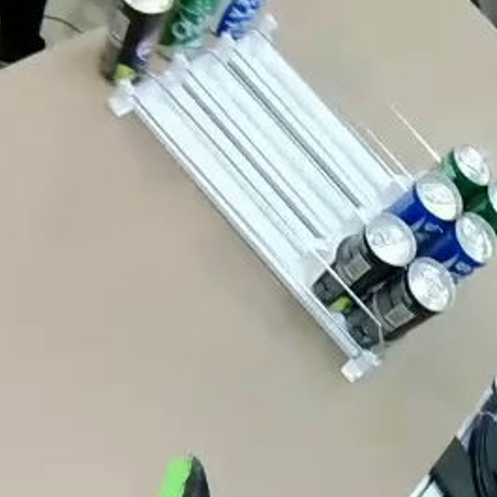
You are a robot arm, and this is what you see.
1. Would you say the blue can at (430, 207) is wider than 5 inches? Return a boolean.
false
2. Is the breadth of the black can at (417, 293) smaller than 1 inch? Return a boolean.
false
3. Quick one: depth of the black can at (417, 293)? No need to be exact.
23 inches
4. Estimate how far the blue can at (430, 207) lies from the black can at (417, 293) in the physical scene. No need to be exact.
3 inches
